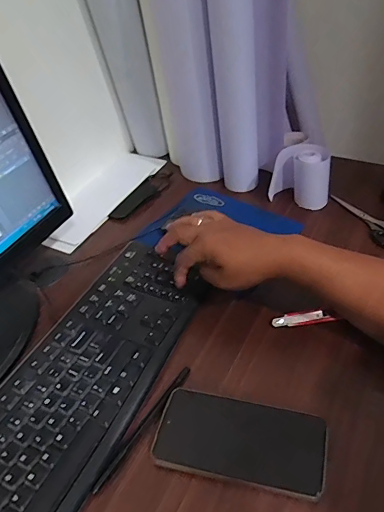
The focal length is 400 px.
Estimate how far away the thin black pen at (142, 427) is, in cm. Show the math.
Opposite edges: (188, 367), (91, 494)
Physical span across the view: about 16.5 cm
Apparent span = sqrt((188 - 91)^2 + (494 - 367)^2) = 160 px
Depth = focal length * physical span / apparent span = 400 * 16.5 / 160 = 41.2 cm
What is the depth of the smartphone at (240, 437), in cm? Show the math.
Opposite edges: (160, 422), (326, 460)
Physical span across the view: about 16.5 cm
Apparent span = sqrt((326 - 160)^2 + (460 - 422)^2) = 170 px
Depth = focal length * physical span / apparent span = 400 * 16.5 / 170 = 38.8 cm
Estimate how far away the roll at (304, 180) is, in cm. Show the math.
Opposite edges: (306, 142), (306, 209)
Physical span across the view: about 11.0 cm
Apparent span = 209 - 142 = 67 px
Depth = focal length * physical span / apparent span = 400 * 11.0 / 67 = 65.7 cm
